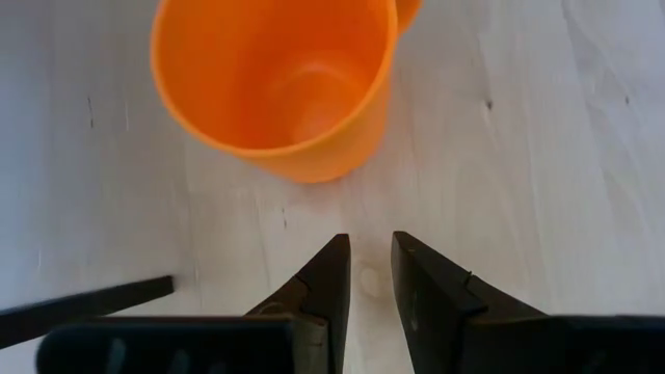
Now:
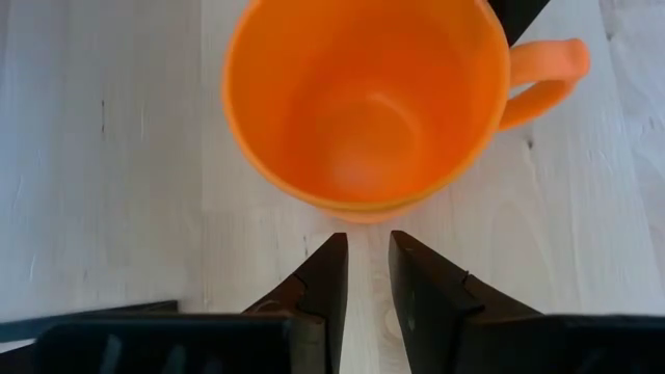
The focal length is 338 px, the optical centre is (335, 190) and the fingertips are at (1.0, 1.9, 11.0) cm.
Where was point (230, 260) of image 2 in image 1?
[216, 236]
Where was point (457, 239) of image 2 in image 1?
[422, 194]
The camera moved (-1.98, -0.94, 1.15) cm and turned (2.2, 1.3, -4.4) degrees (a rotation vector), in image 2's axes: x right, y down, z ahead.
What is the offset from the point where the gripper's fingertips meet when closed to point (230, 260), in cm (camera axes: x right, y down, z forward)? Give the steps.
Same point in image 1: (216, 236)
Lens distortion: small
With the camera's turn undone = (216, 236) rotated by (-2.2, -1.3, 4.4) degrees = (203, 240)
Disparity in x = 203 - 230 = -27 px
Pixels from centre = 203 - 335 = -132 px
Depth = (focal length · move right - pixels from centre · move ahead) / disparity = (338 · (-1.98) - (-132) · 1.15) / (-27) = (-669.24 - (-151.8)) / (-27) = -517.44 / (-27) = 19.2 cm
Right of the camera = (x - centre x) · depth / focal length = (230 - 335) · 19.2 / 338 = -6.0 cm
Down from the camera = (y - centre y) · depth / focal length = (260 - 190) · 19.2 / 338 = 4.0 cm
From the fingertips = (right, down, depth) - fingertips = (-6.0, 4.0, 19.2) - (1.0, 1.9, 11.0) = (-7.0, 2.1, 8.2) cm
Between the fingers? no
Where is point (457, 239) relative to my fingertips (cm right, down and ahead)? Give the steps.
Same point in image 1: (422, 194)
Lens distortion: small
With the camera's turn undone = (422, 194) rotated by (-2.2, -1.3, 4.4) degrees = (413, 213)
Disparity in x = 413 - 457 = -44 px
Pixels from centre = 413 - 335 = 78 px
Depth = (focal length · move right - pixels from centre · move ahead) / disparity = (338 · (-1.98) - 78 · 1.15) / (-44) = (-669.24 - 89.7) / (-44) = -758.94 / (-44) = 17.2 cm
Right of the camera = (x - centre x) · depth / focal length = (457 - 335) · 17.2 / 338 = 6.2 cm
Down from the camera = (y - centre y) · depth / focal length = (239 - 190) · 17.2 / 338 = 2.5 cm
From the fingertips = (right, down, depth) - fingertips = (6.2, 2.5, 17.2) - (1.0, 1.9, 11.0) = (5.2, 0.6, 6.2) cm
Between the fingers? no
